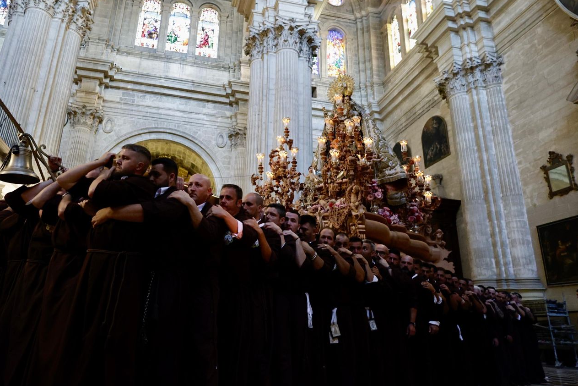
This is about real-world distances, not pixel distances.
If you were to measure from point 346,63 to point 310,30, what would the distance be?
10.5 m

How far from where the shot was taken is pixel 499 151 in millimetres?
13140

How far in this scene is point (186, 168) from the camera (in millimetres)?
17157

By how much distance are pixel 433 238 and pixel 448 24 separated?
26.1 ft

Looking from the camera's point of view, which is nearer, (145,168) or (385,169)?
(145,168)

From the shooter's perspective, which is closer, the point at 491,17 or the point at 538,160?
the point at 538,160

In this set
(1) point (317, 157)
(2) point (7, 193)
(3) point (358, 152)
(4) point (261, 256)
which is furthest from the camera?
(1) point (317, 157)

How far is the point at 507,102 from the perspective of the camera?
13.6 meters

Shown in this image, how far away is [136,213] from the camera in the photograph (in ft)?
6.49

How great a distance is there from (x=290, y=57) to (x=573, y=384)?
8.62m

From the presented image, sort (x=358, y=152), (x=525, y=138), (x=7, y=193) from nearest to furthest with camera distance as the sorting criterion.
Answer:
(x=7, y=193) → (x=358, y=152) → (x=525, y=138)

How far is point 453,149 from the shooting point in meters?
15.0

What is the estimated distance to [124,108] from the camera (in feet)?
49.3

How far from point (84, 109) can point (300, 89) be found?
870 centimetres

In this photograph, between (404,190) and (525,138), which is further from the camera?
(525,138)

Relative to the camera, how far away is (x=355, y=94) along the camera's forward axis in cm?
2009

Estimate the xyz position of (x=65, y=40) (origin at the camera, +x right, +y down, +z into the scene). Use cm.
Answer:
(-554, -379, 920)

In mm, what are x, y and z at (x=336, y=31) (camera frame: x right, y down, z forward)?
(2342, -8420, 21404)

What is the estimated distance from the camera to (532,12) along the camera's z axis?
13020mm

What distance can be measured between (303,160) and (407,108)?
10168mm

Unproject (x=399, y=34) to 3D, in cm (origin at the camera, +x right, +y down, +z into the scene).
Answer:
(508, -747, 1976)

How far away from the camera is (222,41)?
682 inches

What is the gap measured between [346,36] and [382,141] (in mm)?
11894
